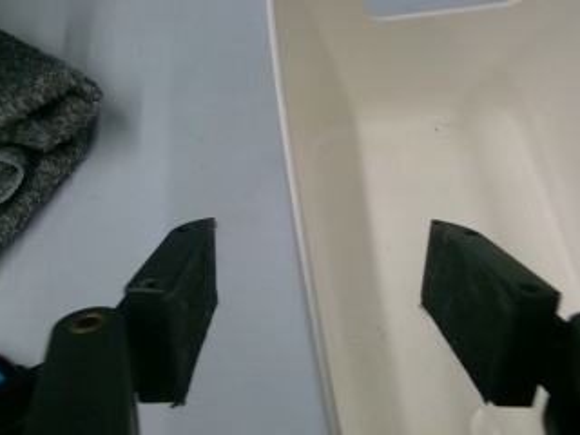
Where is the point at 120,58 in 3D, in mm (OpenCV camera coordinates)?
(-126, -118, 289)

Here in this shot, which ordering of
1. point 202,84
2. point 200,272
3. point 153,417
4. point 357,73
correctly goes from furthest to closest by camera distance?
point 202,84 > point 357,73 > point 153,417 > point 200,272

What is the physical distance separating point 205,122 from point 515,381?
0.802 feet

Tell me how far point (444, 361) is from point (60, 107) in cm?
27.2

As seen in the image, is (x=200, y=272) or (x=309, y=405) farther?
(x=309, y=405)

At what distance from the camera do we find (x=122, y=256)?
9.64 inches

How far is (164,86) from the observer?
0.927 ft

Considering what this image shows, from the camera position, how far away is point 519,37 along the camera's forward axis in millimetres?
231

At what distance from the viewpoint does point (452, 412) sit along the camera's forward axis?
8.68 inches

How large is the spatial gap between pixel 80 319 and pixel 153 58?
0.880 ft

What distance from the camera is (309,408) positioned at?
0.727 feet

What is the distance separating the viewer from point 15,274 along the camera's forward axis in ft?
0.79

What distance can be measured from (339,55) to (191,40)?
0.12 m

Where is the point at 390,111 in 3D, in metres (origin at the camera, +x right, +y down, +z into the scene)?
(0.069, -0.073, 0.272)

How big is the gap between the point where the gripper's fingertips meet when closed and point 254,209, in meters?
0.15

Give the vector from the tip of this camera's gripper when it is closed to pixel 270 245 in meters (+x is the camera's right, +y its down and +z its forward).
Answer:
(-0.019, 0.011, 0.136)

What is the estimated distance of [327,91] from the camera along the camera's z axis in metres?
0.26

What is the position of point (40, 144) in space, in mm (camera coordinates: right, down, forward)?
(-152, -45, 235)

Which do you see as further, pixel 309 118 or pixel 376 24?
pixel 309 118

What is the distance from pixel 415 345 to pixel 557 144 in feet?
0.52

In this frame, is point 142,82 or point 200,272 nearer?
point 200,272

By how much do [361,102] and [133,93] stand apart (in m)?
0.16

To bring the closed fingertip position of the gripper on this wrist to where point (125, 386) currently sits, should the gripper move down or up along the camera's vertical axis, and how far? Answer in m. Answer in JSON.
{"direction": "down", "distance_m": 0.017}

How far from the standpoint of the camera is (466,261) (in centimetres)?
8.2

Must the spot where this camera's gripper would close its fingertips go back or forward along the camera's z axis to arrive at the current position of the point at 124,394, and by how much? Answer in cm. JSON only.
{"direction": "back", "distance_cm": 6.0}

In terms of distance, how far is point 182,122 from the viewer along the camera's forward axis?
27.4 centimetres

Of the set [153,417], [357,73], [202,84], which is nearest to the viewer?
[153,417]
